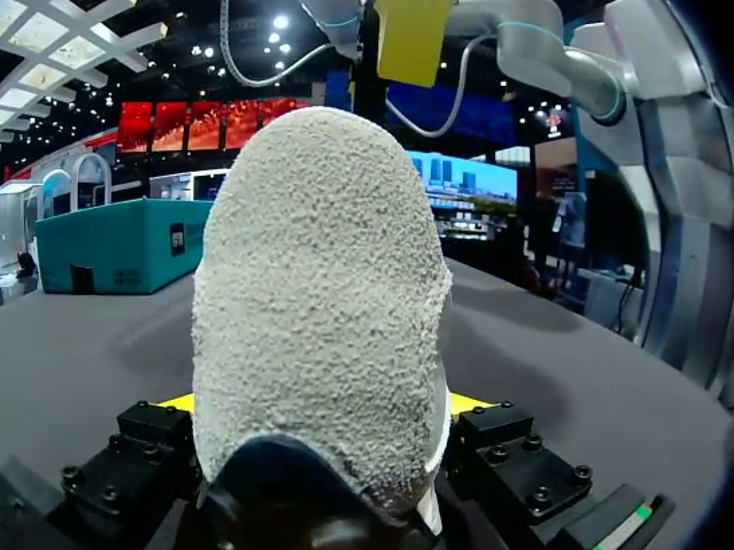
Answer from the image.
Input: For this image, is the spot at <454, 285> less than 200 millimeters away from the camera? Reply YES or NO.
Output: NO
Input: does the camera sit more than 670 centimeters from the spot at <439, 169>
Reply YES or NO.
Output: NO
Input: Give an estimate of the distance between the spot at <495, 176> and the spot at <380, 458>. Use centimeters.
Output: The straight-line distance between the spot at <495, 176> and the spot at <380, 458> is 347.5 centimeters.
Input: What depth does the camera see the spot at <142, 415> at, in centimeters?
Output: Along the camera's viewing axis, the spot at <142, 415> is 5.5 centimeters out.
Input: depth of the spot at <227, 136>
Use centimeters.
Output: The spot at <227, 136> has a depth from the camera of 418.0 centimeters.
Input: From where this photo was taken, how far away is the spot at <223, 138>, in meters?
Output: The spot at <223, 138> has a depth from the camera of 4.165 meters.
